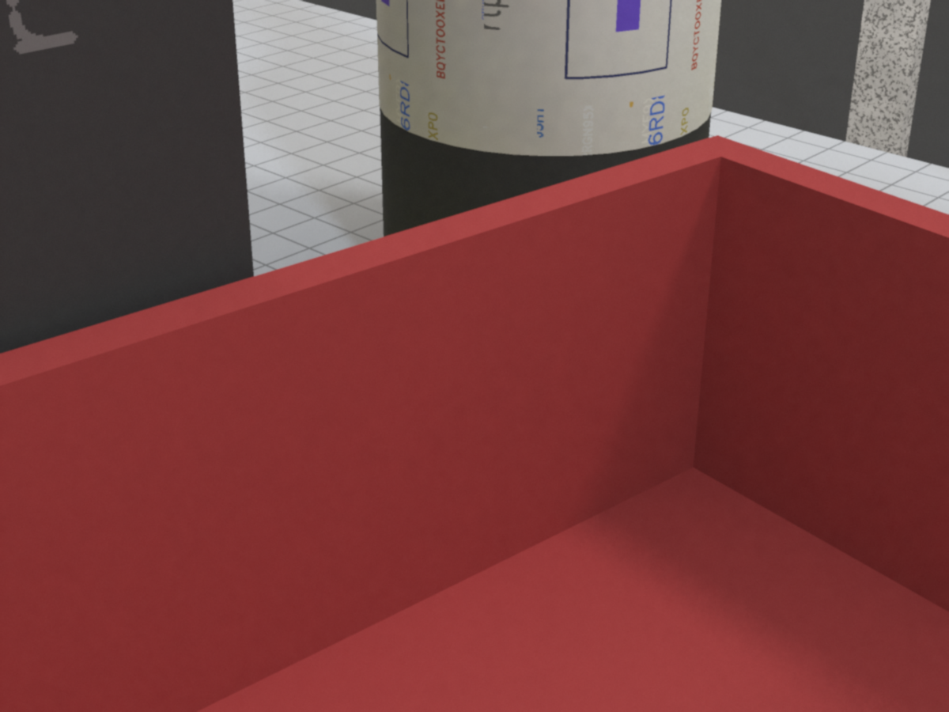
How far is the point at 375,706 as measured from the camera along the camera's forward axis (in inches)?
7.84

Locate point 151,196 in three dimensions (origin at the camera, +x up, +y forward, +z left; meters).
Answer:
(0.020, 0.178, 0.041)

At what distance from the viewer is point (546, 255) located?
0.209m

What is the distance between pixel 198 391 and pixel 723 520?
0.334ft

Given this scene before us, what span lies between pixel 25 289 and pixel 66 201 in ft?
0.038

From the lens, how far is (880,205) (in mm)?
209

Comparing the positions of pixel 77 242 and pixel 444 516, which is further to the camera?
pixel 444 516

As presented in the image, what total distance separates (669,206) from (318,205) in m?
0.174

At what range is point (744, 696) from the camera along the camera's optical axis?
0.660 ft

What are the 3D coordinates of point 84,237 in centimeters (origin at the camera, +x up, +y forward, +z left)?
(1.5, 17.4, 4.8)

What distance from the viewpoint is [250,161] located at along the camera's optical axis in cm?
41.0

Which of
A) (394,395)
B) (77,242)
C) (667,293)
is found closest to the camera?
(77,242)

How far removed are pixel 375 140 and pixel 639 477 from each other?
0.686 feet

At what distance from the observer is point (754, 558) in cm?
23.0

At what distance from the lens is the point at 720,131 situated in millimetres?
435

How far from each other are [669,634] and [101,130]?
110mm

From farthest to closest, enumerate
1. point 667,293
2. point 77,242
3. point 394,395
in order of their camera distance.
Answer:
point 667,293 > point 394,395 > point 77,242

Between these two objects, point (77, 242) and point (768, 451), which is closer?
point (77, 242)

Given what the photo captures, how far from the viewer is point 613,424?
0.771ft

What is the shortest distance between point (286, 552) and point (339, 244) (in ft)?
0.553

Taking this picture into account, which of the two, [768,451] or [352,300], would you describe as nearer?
[352,300]

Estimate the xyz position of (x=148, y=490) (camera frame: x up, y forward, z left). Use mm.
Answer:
(-17, 178, 41)

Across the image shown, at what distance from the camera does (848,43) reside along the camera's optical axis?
150.27 inches
